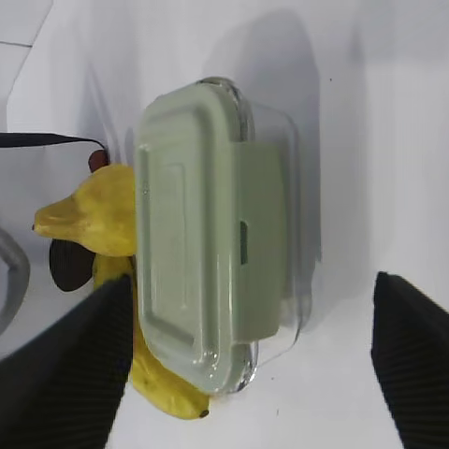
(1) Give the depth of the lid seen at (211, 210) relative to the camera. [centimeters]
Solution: Maybe 20.2 cm.
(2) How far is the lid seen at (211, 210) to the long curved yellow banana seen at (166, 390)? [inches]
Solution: It's about 6.6 in.
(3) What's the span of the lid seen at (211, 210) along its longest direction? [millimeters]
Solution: 139 mm end to end.
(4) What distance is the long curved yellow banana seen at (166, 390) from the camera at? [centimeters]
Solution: It's about 31.0 cm away.
